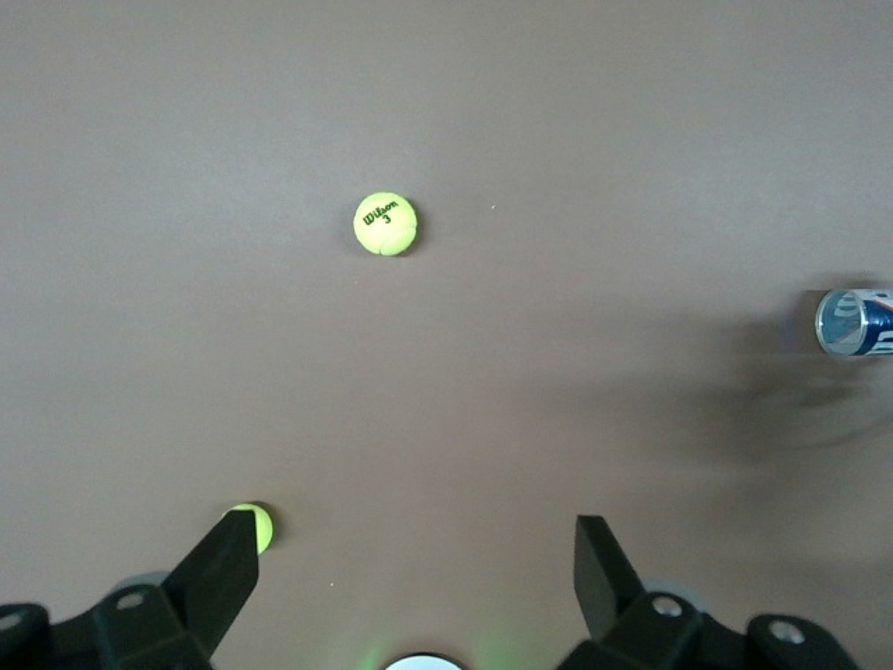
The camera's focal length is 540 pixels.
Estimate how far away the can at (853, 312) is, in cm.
60.5
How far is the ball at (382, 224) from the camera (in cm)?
57.4
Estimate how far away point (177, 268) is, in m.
0.648
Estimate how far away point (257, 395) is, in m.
0.674
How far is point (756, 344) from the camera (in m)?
0.645
